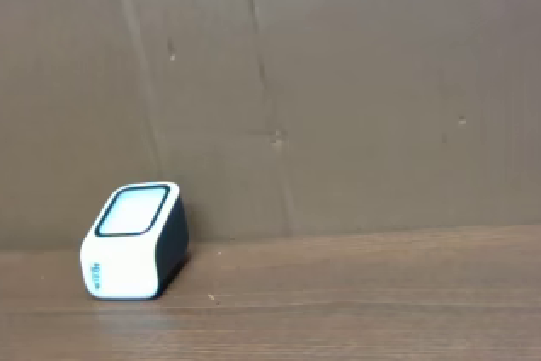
### Does the small white box-shaped scanner measure less than 6 in from side to side?
[1] No
[2] Yes
2

### Report the depth value at the small white box-shaped scanner.
[1] 10.3 in
[2] 22.1 in
[3] 47.7 in
2

